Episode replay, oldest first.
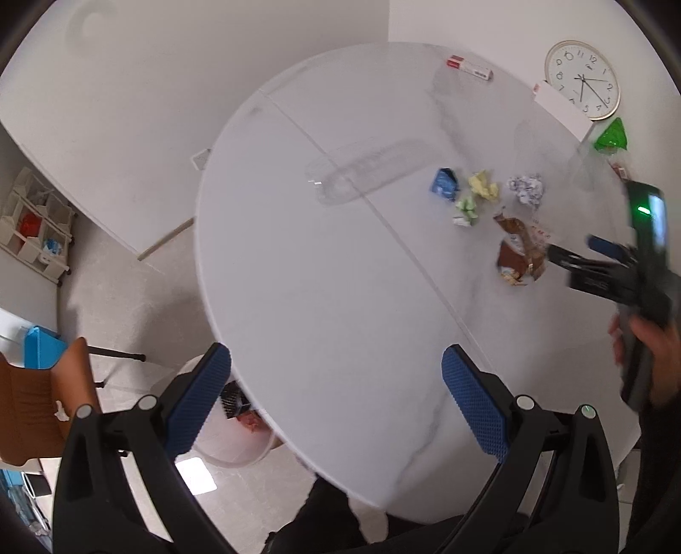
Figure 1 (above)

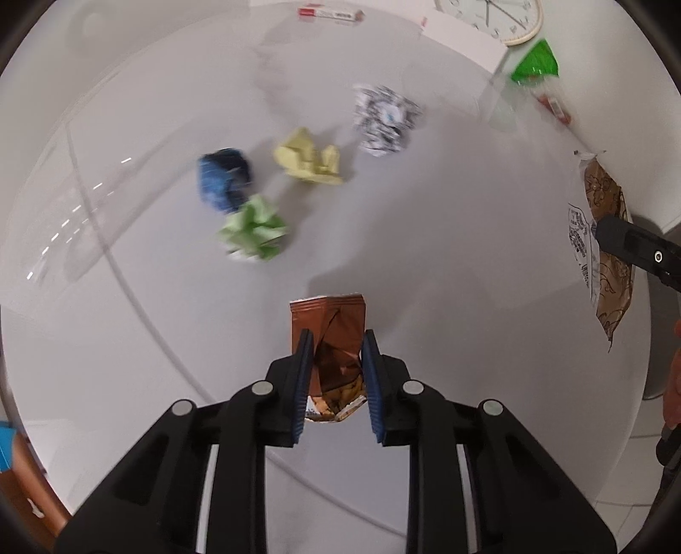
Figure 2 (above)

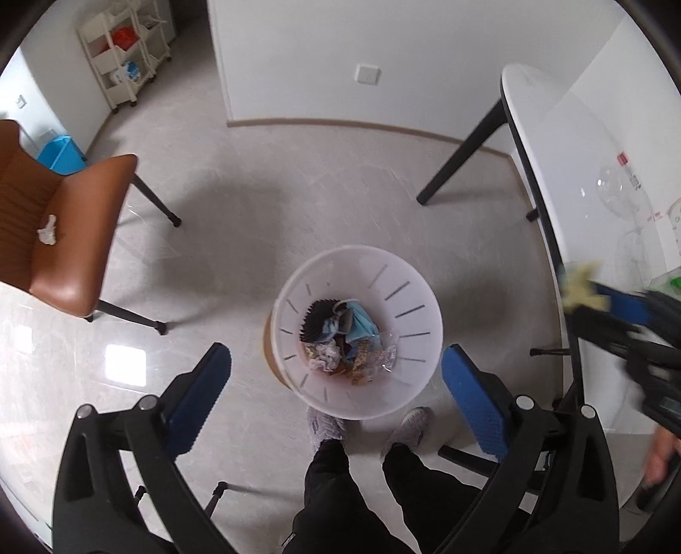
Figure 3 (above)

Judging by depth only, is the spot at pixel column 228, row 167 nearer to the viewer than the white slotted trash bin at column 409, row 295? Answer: no
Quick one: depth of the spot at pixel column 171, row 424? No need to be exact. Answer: That's 6 centimeters.
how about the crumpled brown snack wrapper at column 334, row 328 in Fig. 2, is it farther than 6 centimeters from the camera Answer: yes
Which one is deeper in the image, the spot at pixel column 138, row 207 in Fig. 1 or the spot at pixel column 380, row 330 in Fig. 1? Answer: The more distant is the spot at pixel column 138, row 207 in Fig. 1.
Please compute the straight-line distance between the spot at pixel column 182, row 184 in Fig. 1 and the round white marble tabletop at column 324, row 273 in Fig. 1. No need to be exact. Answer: About 112 centimeters, straight-line.
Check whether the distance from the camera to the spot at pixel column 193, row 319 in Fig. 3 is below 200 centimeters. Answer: yes
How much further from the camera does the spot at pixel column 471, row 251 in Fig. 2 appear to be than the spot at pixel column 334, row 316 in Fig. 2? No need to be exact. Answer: Something like 7 centimeters.
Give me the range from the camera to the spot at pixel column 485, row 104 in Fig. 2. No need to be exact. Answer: Roughly 29 centimeters.
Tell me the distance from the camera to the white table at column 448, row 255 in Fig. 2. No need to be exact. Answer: 18 centimeters from the camera.
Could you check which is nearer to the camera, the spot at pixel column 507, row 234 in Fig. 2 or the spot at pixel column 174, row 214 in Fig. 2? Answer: the spot at pixel column 174, row 214 in Fig. 2
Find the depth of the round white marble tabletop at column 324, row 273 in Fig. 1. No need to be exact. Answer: That's 30 centimeters.
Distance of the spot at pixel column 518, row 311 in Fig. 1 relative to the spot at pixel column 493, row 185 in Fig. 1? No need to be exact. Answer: Around 19 centimeters, point to point.
